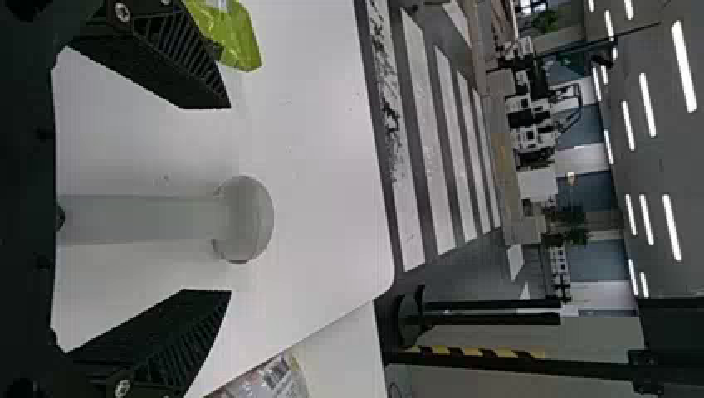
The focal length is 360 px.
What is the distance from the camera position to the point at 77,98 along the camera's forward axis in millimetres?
236

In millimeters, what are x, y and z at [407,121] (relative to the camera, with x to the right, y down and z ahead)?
(405, -615, 2929)

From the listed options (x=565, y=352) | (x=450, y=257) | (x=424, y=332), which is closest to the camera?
(x=565, y=352)

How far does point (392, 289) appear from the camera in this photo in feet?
7.418

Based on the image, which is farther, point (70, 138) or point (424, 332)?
point (424, 332)

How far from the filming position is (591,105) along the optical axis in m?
12.422

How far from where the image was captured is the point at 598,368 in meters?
1.124

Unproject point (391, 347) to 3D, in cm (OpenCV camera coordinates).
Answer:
(19.7, 88.6, 212.1)

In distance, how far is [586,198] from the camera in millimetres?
12422

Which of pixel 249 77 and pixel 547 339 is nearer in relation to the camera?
pixel 249 77

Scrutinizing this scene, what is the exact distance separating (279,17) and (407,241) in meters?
2.233

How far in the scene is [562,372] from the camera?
117.6cm

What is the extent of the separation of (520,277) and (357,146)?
7444 millimetres

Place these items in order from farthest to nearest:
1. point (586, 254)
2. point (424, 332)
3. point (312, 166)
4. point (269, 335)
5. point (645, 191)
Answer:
point (586, 254), point (645, 191), point (424, 332), point (312, 166), point (269, 335)

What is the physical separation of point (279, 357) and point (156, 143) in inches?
9.43

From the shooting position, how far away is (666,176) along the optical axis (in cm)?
653.1

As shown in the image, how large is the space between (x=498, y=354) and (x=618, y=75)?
9.800m

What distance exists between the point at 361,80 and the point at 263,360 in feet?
1.480

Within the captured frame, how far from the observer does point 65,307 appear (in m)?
0.216

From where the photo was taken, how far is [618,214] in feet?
39.270

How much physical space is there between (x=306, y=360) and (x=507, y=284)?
5.968m

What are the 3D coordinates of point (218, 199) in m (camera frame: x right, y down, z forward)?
(-0.099, 0.002, 0.255)

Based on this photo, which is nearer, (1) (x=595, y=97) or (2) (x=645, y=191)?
(2) (x=645, y=191)
